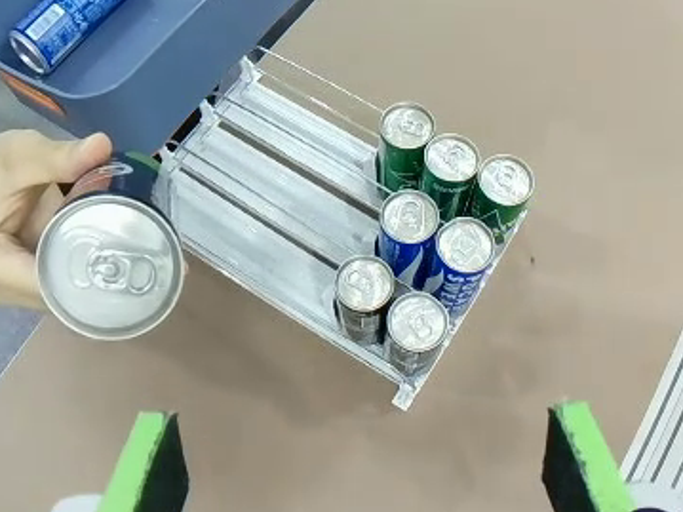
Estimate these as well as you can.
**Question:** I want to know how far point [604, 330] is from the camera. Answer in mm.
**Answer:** ~692 mm.

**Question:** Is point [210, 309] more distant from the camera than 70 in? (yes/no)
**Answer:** No.

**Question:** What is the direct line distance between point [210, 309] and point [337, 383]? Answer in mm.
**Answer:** ~154 mm.

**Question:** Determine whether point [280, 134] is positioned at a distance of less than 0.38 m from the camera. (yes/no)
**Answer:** No.

